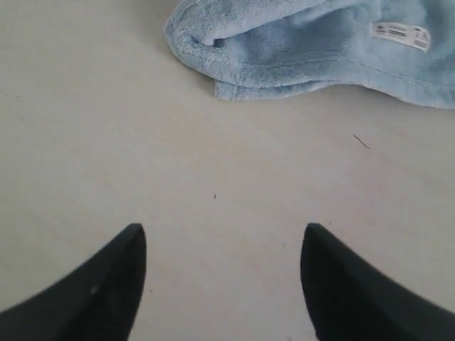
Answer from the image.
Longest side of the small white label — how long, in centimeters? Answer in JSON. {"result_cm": 5.9}
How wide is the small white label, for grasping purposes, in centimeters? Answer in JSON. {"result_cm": 1.8}
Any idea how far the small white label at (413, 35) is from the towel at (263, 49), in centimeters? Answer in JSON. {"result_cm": 14.4}
